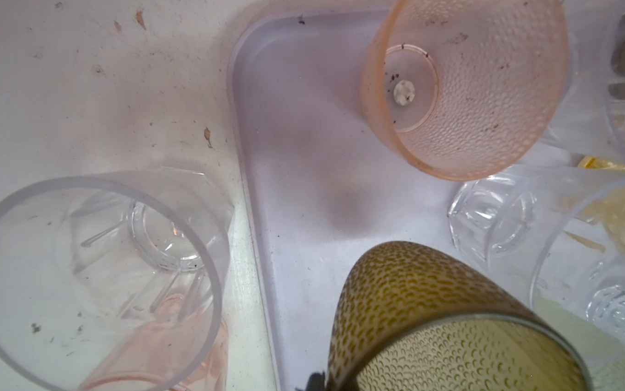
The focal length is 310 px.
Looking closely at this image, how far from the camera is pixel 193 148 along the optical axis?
0.190m

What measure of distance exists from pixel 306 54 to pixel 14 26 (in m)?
0.149

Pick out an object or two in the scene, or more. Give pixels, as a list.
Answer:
- clear glass (90, 285)

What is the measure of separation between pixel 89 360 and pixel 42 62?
0.145 meters

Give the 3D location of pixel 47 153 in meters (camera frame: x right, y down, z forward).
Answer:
(-0.149, -0.021, 0.186)

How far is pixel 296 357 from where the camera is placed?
0.222 m

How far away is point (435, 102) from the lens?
7.36 inches

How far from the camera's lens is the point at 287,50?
0.179m

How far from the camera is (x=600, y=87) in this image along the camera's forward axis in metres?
0.107

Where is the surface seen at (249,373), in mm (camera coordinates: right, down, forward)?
(-46, 124, 225)

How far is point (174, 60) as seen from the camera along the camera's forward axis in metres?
0.180

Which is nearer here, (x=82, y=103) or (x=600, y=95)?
(x=600, y=95)

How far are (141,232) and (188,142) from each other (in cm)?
6.1

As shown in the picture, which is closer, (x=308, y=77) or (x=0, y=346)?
(x=0, y=346)

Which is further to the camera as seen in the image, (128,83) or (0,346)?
(128,83)

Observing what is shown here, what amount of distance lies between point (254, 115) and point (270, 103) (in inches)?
0.44

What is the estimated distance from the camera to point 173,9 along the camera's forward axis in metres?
0.175

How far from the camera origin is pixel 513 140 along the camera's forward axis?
0.128 m
